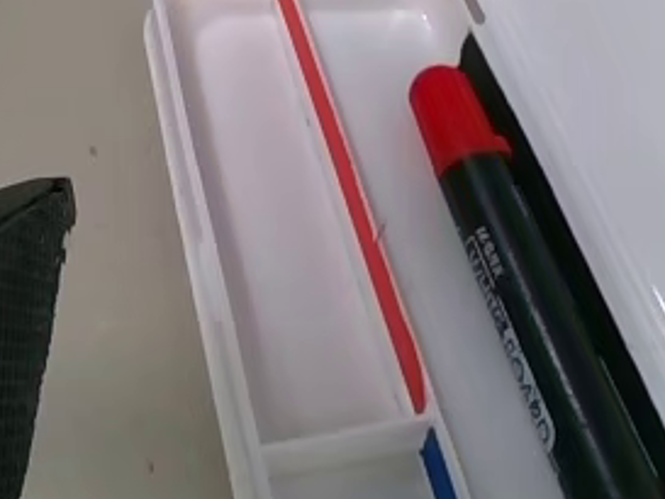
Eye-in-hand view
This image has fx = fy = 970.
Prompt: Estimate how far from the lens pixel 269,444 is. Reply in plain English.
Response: From where the picture was taken, pixel 269,444 is about 19.2 cm away.

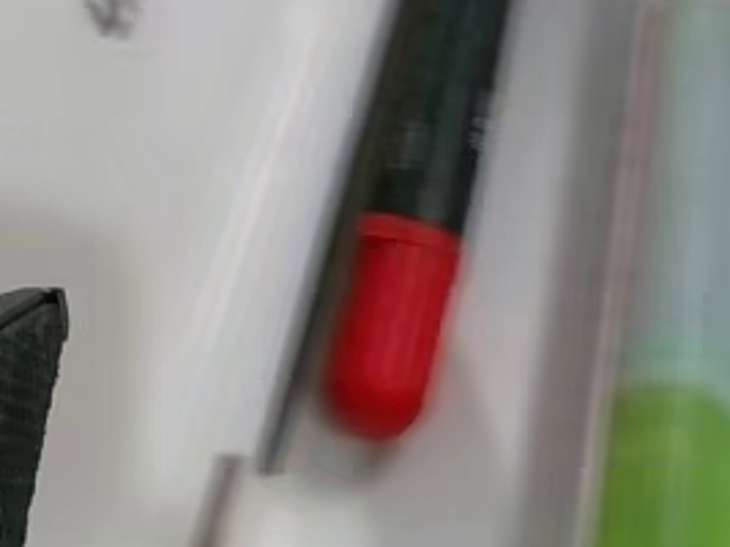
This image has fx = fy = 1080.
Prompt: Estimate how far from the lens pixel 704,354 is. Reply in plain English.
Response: From where the picture was taken, pixel 704,354 is about 16.6 cm away.

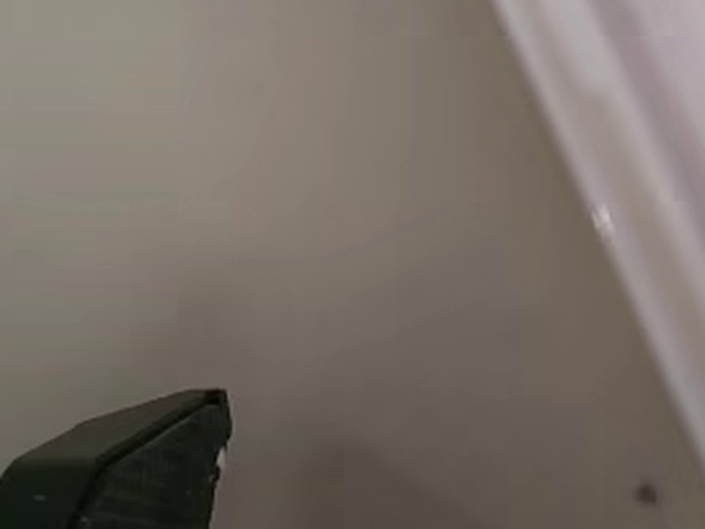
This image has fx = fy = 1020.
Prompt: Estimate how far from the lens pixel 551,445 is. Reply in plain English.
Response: From where the picture was taken, pixel 551,445 is about 10.7 cm away.

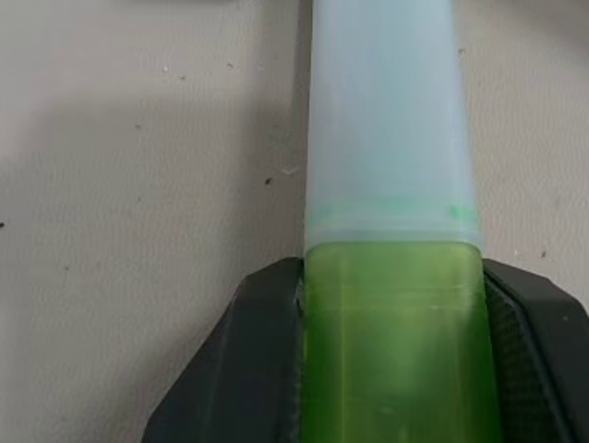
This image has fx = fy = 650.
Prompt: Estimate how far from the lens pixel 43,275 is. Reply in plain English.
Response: From where the picture was taken, pixel 43,275 is about 10.8 cm away.

